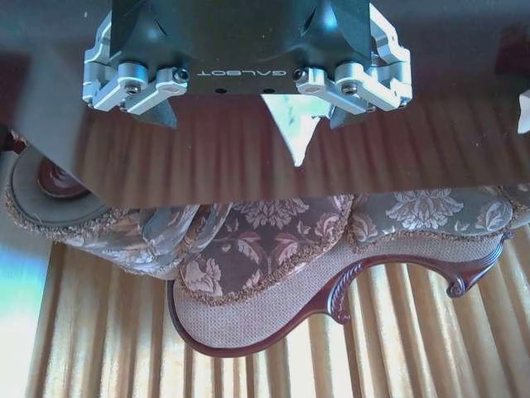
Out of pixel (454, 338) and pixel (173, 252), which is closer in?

pixel (173, 252)

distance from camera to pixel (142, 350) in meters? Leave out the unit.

2.0

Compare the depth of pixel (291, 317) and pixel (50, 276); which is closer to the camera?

pixel (291, 317)

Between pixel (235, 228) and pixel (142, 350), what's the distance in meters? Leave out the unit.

1.2

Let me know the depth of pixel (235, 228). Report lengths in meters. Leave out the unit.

1.3

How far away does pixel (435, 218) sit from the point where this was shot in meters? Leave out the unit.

1.4

